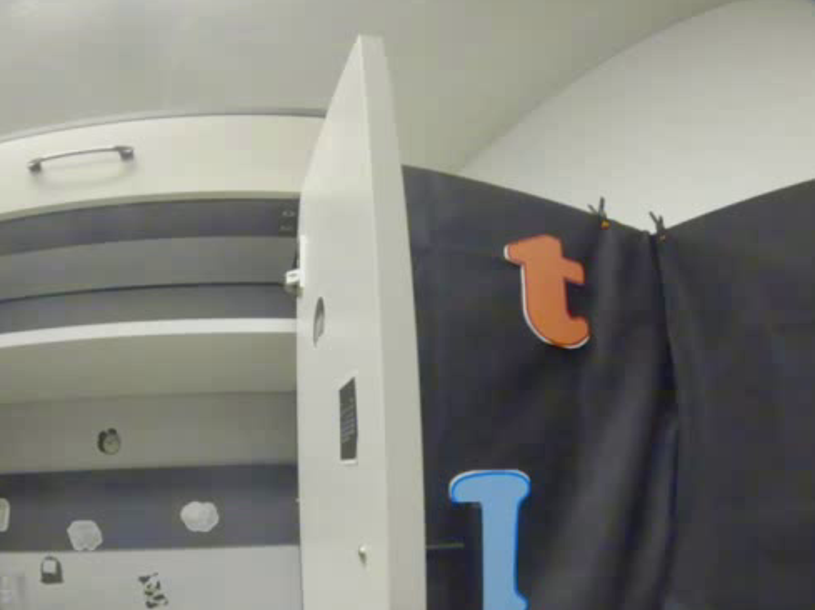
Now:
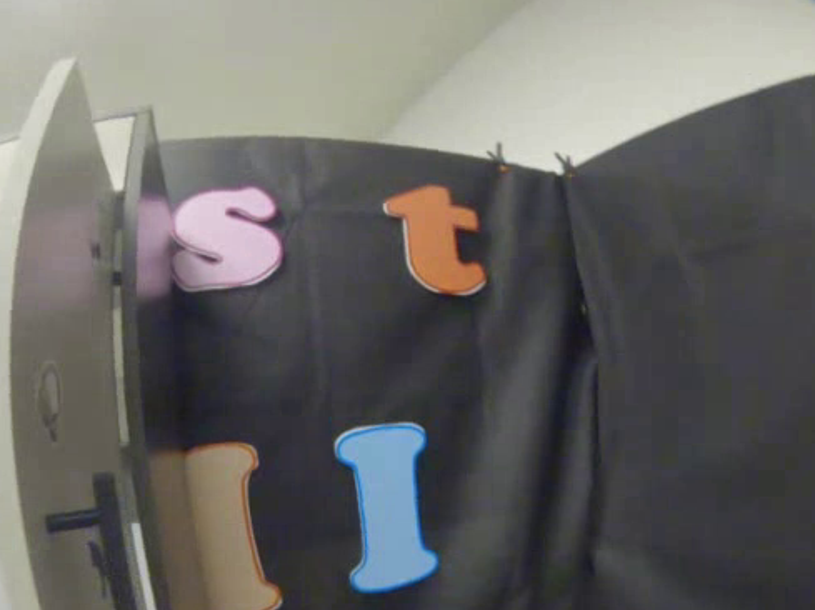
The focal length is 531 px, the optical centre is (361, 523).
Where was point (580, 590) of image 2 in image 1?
out of view
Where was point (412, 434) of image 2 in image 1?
[518, 481]
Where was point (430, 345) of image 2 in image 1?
[537, 395]
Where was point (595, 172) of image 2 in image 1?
[689, 236]
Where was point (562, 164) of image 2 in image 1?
[655, 224]
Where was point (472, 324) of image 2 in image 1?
[575, 377]
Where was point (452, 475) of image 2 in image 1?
[548, 524]
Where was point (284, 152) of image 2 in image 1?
[412, 184]
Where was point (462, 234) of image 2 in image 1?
[571, 287]
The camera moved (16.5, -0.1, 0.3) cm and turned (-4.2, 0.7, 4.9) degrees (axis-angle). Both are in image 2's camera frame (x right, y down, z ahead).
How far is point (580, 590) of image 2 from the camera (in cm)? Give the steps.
Same point in image 1: out of view, so can't triangulate
Depth by eye ~ 100.3 cm
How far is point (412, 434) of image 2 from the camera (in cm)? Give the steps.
Same point in image 1: (518, 481)
Lens distortion: too large to triangulate
Depth by eye ~ 89.2 cm
